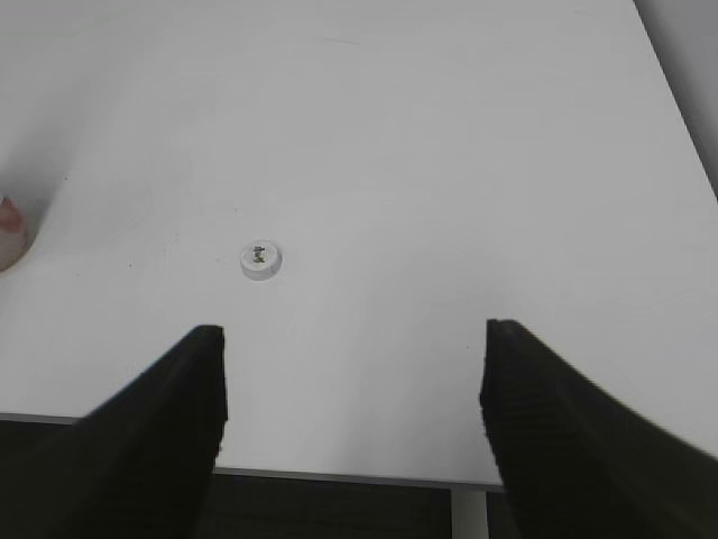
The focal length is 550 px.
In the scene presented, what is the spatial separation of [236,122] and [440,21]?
0.246 m

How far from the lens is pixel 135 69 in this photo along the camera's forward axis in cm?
55.1

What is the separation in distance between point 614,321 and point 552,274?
0.051 metres

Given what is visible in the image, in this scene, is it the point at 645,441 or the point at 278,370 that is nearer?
the point at 645,441

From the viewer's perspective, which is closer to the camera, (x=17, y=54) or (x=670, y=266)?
(x=670, y=266)

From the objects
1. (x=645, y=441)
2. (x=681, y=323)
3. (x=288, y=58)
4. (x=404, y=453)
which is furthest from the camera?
(x=288, y=58)

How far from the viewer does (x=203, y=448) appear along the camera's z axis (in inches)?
4.14

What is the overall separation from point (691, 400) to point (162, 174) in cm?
42.5

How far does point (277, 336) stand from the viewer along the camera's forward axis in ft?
1.244

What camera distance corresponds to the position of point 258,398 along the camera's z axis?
354 millimetres

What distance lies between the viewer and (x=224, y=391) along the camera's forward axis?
11.9cm

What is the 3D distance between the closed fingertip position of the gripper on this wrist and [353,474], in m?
0.231

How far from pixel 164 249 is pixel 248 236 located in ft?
0.211

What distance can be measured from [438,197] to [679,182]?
0.194 metres

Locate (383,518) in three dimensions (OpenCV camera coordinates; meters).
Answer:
(0.038, 0.469, 0.967)

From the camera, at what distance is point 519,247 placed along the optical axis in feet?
1.365

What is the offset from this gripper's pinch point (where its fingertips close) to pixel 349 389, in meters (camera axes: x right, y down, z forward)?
(-0.007, 0.065, 0.235)

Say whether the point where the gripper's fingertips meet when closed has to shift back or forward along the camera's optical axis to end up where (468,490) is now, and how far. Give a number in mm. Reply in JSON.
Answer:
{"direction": "forward", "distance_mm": 204}

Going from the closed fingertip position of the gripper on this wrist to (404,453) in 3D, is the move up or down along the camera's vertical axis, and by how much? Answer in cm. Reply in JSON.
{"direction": "down", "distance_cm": 9.7}

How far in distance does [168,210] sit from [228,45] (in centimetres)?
21.8

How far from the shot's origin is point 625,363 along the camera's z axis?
360mm

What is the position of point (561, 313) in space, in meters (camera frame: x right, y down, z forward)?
(0.139, 0.045, 0.383)

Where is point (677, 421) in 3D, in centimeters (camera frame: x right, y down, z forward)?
(19.2, 10.5, 33.8)

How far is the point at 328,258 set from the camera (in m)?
0.415

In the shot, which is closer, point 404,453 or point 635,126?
point 404,453

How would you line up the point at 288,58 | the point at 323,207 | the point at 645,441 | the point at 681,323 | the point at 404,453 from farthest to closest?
the point at 288,58, the point at 323,207, the point at 681,323, the point at 404,453, the point at 645,441

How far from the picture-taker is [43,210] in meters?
0.450
